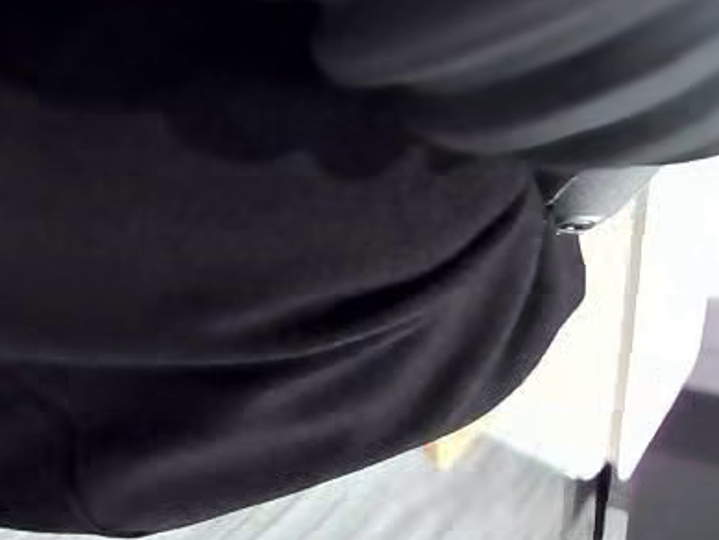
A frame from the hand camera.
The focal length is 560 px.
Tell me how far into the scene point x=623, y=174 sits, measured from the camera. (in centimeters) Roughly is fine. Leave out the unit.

12

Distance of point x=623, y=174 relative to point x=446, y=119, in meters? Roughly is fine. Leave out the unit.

0.06

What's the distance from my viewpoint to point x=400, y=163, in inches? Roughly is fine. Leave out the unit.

3

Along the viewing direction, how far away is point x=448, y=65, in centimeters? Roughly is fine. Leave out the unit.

7

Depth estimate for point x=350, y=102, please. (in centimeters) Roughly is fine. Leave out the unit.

8

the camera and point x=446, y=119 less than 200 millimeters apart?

Yes.

